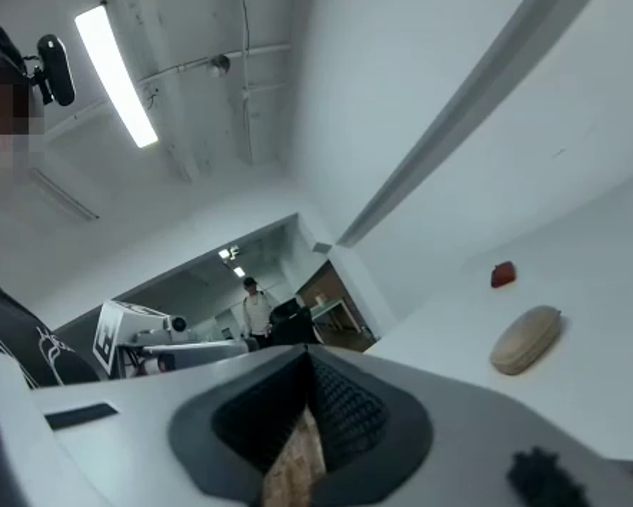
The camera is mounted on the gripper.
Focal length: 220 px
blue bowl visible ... no
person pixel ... x=251, y=301
